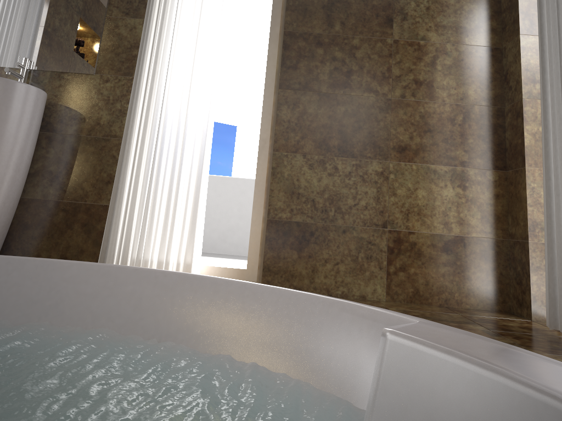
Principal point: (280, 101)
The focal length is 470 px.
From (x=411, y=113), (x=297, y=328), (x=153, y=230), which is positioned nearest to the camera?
(x=297, y=328)

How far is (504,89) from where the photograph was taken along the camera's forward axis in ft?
8.79

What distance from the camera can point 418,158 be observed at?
8.47ft

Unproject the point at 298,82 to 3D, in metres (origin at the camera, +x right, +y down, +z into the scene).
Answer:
(0.10, -0.11, 2.69)

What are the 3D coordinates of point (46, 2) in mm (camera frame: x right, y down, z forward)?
(-1383, -585, 2796)

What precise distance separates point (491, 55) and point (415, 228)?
1.09m

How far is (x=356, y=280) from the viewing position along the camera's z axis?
243cm

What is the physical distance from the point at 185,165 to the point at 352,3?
1339 millimetres

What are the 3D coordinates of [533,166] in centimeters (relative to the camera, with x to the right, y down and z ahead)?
(126, 33, 237)

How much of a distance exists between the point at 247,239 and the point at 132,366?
13.9ft

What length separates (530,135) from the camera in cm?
241

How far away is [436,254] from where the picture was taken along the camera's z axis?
246cm

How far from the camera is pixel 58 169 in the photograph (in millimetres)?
2563

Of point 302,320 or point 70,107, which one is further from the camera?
point 70,107

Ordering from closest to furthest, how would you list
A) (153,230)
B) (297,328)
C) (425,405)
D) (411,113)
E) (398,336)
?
1. (425,405)
2. (398,336)
3. (297,328)
4. (153,230)
5. (411,113)

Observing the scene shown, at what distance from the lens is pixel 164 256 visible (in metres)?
2.42

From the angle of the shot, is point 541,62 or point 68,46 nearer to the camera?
point 541,62

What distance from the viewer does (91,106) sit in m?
2.65

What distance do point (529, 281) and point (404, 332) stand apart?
1.92 meters

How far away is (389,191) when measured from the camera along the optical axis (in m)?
2.54

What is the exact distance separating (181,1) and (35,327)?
6.74 feet

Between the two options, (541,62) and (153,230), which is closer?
(541,62)

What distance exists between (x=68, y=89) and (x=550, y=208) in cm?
249
